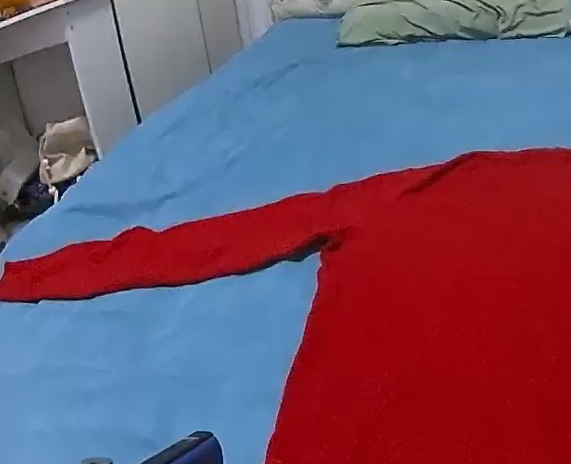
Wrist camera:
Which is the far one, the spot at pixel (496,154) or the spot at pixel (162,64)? the spot at pixel (162,64)
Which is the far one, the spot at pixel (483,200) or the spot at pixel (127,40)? the spot at pixel (127,40)
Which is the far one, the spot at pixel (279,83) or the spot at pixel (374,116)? the spot at pixel (279,83)
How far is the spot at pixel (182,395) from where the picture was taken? around 16.5 in
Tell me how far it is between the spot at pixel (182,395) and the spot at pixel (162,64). around 47.5 in
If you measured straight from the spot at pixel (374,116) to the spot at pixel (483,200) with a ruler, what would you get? around 13.6 in
